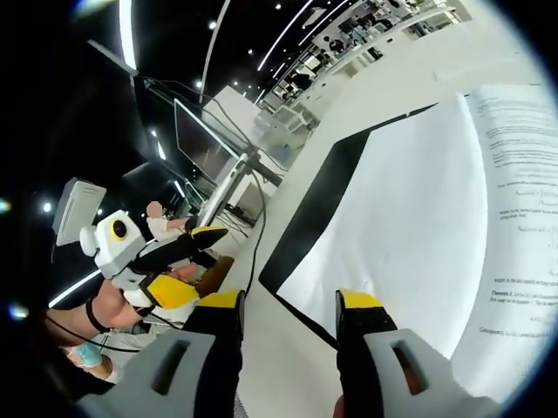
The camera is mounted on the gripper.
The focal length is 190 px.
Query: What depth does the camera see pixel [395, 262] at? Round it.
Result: 5 inches
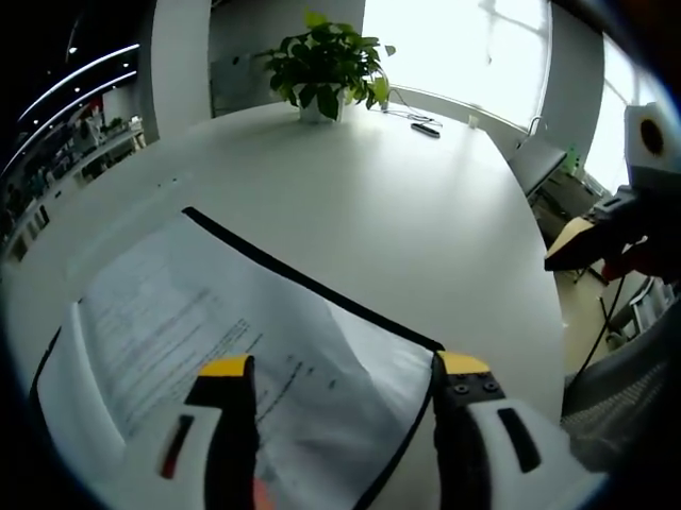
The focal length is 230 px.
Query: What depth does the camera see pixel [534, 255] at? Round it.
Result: 9 inches
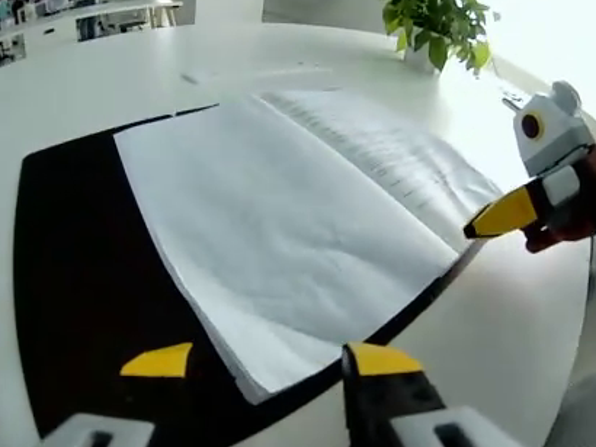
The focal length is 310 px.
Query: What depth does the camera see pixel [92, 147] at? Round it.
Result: 10 inches
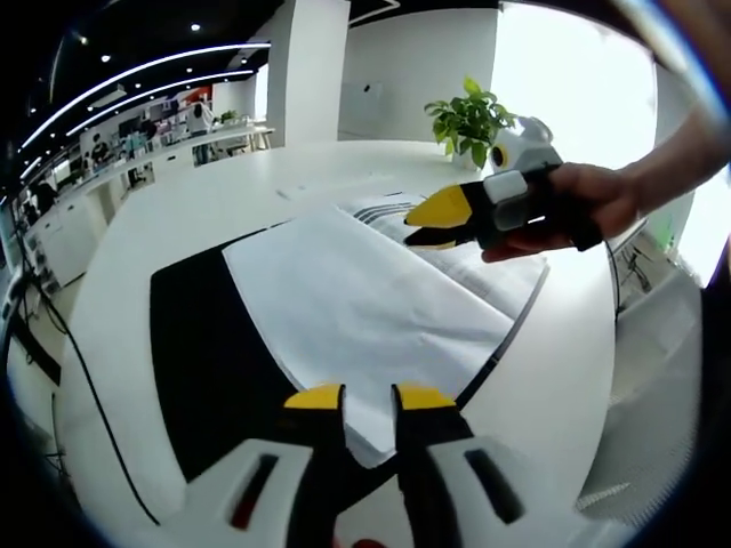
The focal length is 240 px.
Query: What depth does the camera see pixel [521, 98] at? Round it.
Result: 60 inches
